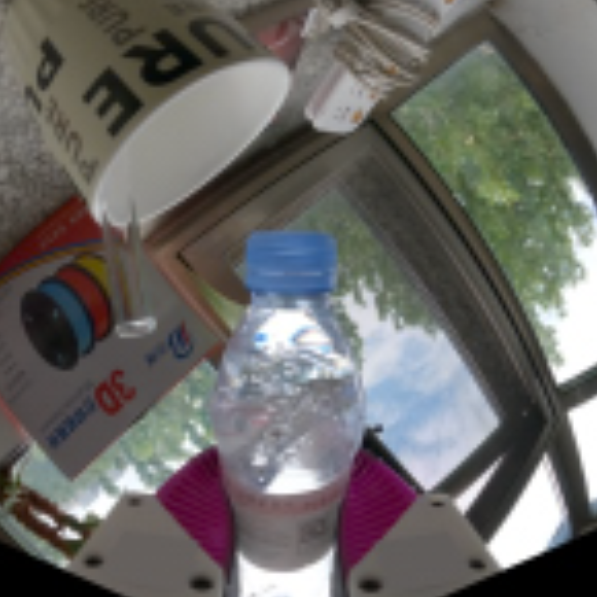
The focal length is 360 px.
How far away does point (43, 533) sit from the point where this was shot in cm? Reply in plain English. 22.7cm from the camera.
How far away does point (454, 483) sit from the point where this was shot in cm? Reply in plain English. 82.4cm from the camera.
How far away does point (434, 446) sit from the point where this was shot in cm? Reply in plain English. 80.7cm from the camera.
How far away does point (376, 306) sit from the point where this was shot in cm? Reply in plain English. 79.3cm from the camera.
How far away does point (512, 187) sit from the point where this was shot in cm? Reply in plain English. 78.4cm from the camera.
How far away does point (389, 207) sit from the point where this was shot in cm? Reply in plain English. 83.4cm from the camera.
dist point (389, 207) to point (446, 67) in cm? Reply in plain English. I'd say 40.6cm.
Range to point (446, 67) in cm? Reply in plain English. 69.5cm, roughly.
